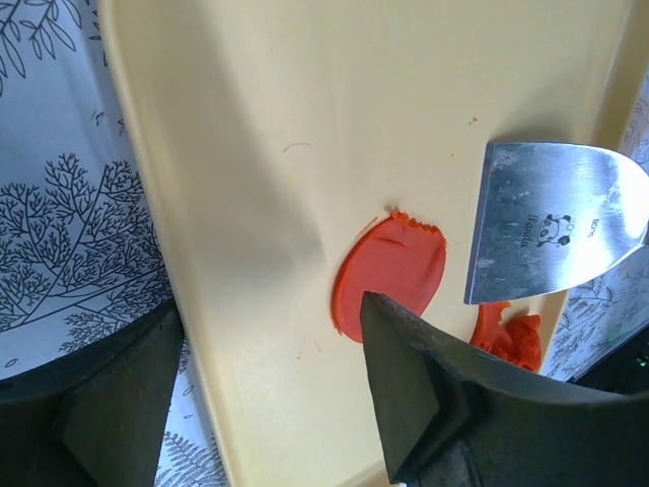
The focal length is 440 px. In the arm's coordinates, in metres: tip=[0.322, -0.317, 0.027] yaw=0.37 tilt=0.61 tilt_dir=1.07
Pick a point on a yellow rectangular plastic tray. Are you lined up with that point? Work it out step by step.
Yellow rectangular plastic tray: at (316, 109)
Going straight down, the gripper lands at: (255, 283)
Offset right in the picture ≈ 0.021 m
Offset up in the picture ≈ 0.060 m
Picture right, in the arm's axes = (cos(yaw), sin(yaw)) = (cos(0.37), sin(0.37)) = (0.932, 0.362)
Picture up, in the arm's axes = (-sin(yaw), cos(yaw)) = (-0.362, 0.932)
Move = offset right · picture right + offset up · picture up = 0.021 · (0.932, 0.362) + 0.060 · (-0.362, 0.932) = (-0.002, 0.064) m
New position = tip + move = (0.322, -0.317) + (-0.002, 0.064) = (0.320, -0.253) m
Distance to move = √((-0.002)² + 0.064²) = 0.064 m
Lined up (within 0.02 m)? 0.064 ≥ 0.02, so no
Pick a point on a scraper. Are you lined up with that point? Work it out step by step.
Scraper: at (573, 210)
Going straight down, the gripper lands at: (255, 283)
Offset right in the picture ≈ 0.145 m
Offset up in the picture ≈ 0.010 m
Picture right, in the arm's axes = (cos(yaw), sin(yaw)) = (cos(0.37), sin(0.37)) = (0.932, 0.362)
Picture up, in the arm's axes = (-sin(yaw), cos(yaw)) = (-0.362, 0.932)
Move = offset right · picture right + offset up · picture up = 0.145 · (0.932, 0.362) + 0.010 · (-0.362, 0.932) = (0.132, 0.062) m
New position = tip + move = (0.322, -0.317) + (0.132, 0.062) = (0.454, -0.255) m
Distance to move = √(0.132² + 0.062²) = 0.146 m
Lined up (within 0.02 m)? 0.146 ≥ 0.02, so no
